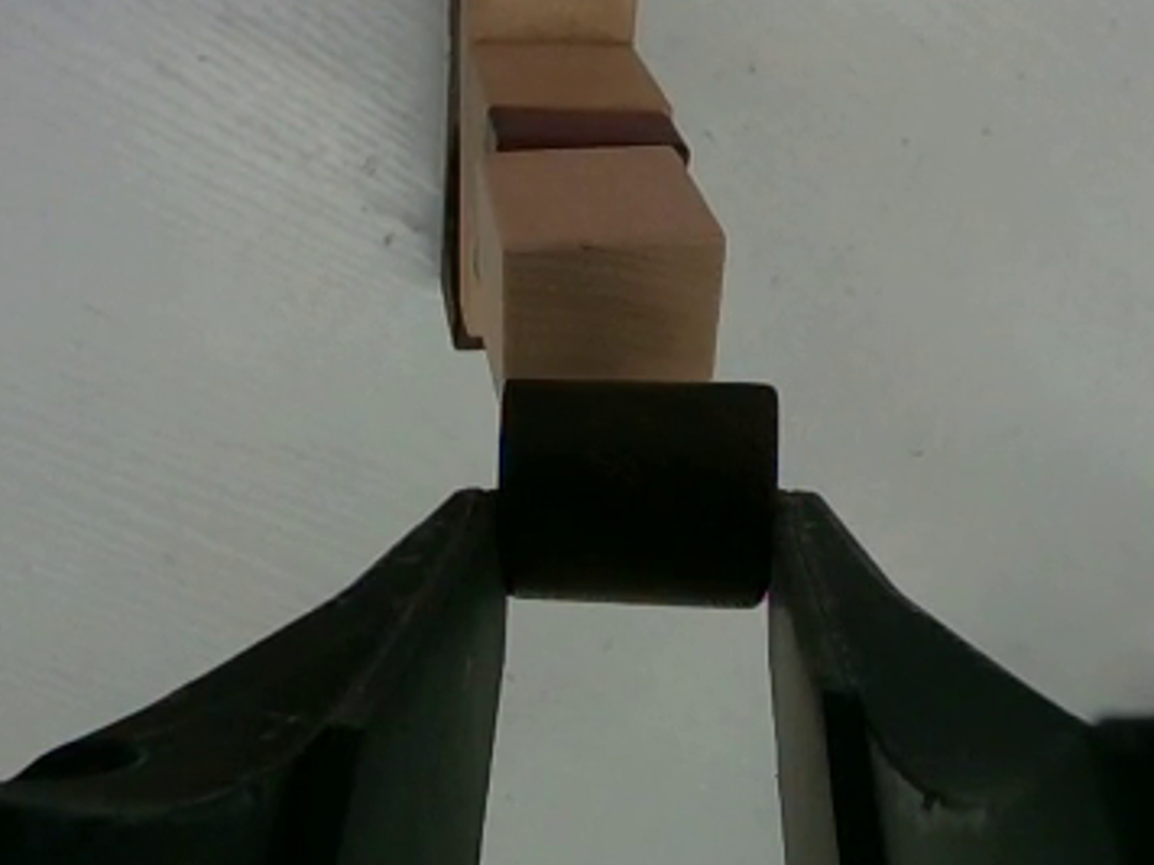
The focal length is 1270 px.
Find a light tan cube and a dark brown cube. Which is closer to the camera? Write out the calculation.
Light tan cube: at (601, 296), depth ≈ 16.4 cm
Dark brown cube: at (633, 484), depth ≈ 14.3 cm
Comparison: 14.3 < 16.4
Closer: dark brown cube
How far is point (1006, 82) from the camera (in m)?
0.312
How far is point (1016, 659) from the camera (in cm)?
44.5
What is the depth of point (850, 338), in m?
0.347
